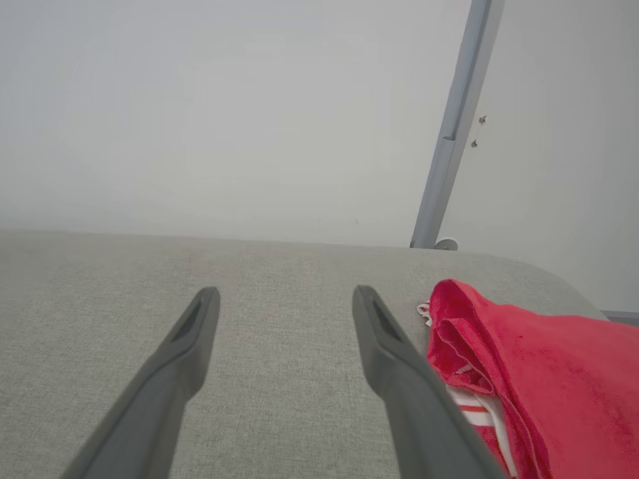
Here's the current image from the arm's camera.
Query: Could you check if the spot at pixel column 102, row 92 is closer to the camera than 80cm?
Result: yes
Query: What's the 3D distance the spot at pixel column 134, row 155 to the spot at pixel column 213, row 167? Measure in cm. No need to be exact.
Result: Close to 12cm.
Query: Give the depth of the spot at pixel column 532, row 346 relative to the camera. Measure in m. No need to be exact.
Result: Roughly 0.23m from the viewpoint.
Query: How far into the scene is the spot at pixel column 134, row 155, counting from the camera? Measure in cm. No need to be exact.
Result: I'd say 48cm.
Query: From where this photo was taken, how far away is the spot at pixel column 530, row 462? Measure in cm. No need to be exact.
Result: The camera is 18cm from the spot at pixel column 530, row 462.
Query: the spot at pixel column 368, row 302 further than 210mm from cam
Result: no
